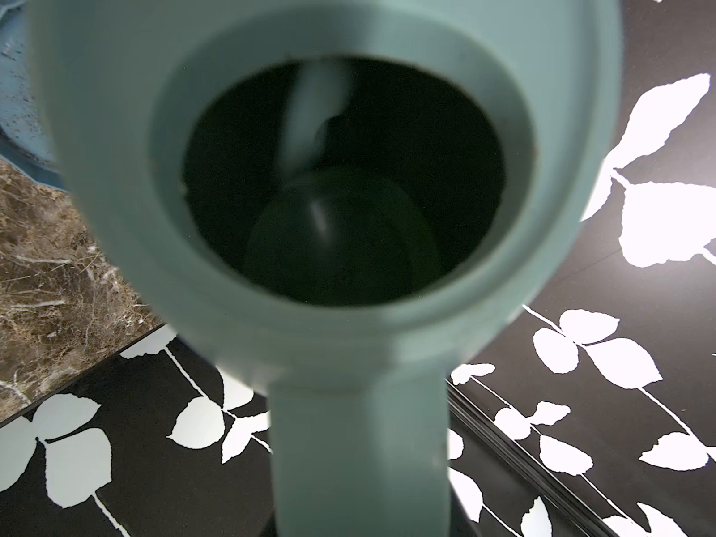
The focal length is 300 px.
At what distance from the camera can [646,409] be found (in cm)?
45.4

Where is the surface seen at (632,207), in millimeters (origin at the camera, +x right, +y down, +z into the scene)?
(335, -69, 361)

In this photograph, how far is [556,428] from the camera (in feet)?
1.86

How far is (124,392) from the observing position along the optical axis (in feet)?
1.61

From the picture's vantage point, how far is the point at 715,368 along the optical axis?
38.1cm

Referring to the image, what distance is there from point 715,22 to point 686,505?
0.66 metres

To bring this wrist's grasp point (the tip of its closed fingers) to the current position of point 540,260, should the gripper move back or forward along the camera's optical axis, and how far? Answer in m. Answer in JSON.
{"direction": "back", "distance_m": 0.054}

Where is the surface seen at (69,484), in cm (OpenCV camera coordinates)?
(-39.0, 27.3, 40.6)

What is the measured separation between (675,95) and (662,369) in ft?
1.10

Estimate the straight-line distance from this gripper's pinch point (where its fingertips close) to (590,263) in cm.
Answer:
45.7

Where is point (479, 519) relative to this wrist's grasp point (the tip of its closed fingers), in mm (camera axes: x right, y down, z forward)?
(213, 362, 424)

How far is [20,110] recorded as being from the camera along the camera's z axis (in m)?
0.21

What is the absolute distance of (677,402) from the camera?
424 millimetres

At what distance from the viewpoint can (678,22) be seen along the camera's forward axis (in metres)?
0.29

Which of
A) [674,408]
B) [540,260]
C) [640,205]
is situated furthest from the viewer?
[674,408]

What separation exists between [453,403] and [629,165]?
1.697ft

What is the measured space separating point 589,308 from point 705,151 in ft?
0.70

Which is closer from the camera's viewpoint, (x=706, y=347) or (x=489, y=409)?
(x=706, y=347)

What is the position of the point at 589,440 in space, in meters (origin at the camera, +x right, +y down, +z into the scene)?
(0.426, 0.295, 0.536)

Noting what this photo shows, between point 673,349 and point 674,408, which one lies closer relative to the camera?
point 673,349

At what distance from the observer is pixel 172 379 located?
52.4cm

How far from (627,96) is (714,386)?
0.38 m

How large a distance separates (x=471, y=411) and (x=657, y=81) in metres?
0.60

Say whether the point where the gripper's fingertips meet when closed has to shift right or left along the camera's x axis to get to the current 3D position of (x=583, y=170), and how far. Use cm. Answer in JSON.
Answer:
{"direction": "right", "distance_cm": 2.8}

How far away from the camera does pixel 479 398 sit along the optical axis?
646mm

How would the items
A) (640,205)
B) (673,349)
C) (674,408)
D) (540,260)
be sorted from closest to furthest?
(540,260), (640,205), (673,349), (674,408)

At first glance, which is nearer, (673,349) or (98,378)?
(673,349)
